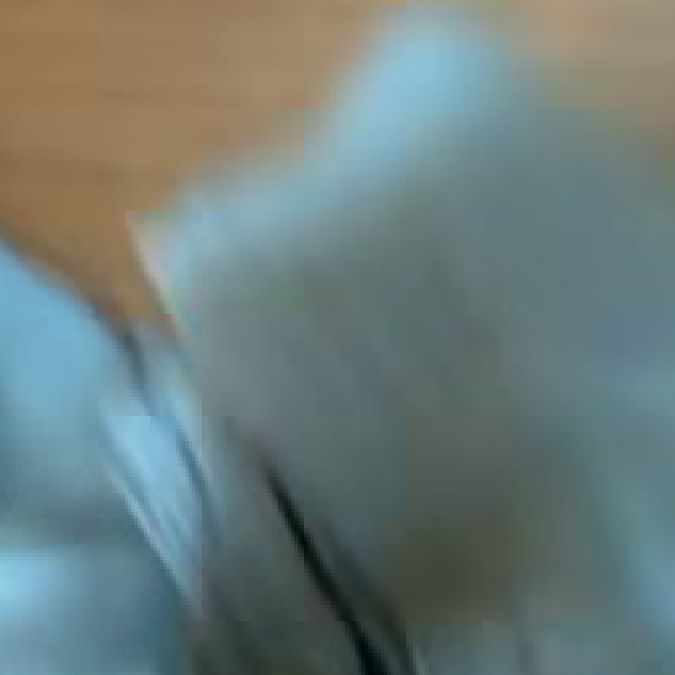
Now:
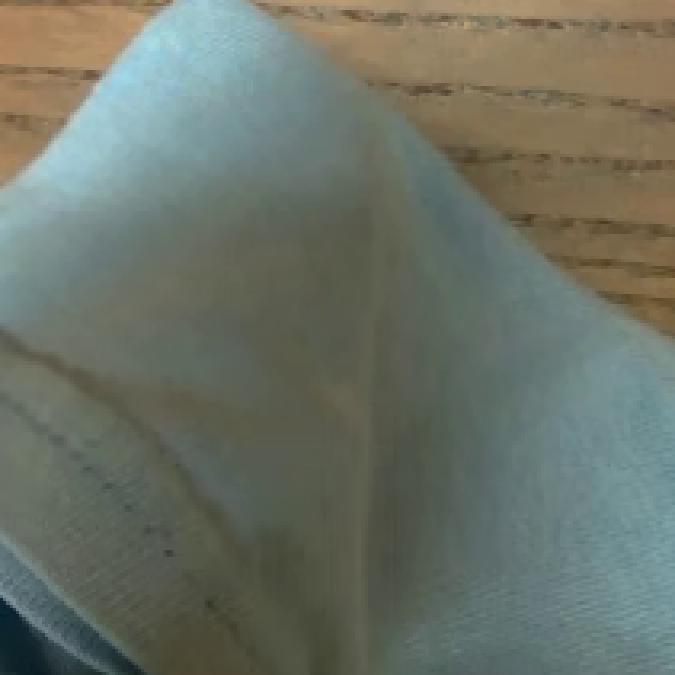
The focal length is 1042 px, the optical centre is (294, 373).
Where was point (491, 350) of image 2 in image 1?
[667, 313]
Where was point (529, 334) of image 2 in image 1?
out of view
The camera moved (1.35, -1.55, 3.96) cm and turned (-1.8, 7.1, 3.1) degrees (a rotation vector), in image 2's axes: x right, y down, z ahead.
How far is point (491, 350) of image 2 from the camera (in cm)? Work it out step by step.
Same point in image 1: (667, 313)
Lens distortion: small
Corrected for the turn = (667, 313) rotated by (1.8, -7.1, -3.1) degrees = (523, 267)
Parallax in y = 267 - 350 = -83 px
Pixels from centre = 267 - 373 = -106 px
Depth = (focal length · move down - pixels from centre · move ahead) / parallax = (1042 · (-1.55) - (-106) · 3.96) / (-83) = (-1615.1 - (-419.76)) / (-83) = -1195.34 / (-83) = 14.4 cm
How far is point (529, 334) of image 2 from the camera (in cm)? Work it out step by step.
Same point in image 1: out of view, so can't triangulate
Depth by eye ≈ 14.0 cm
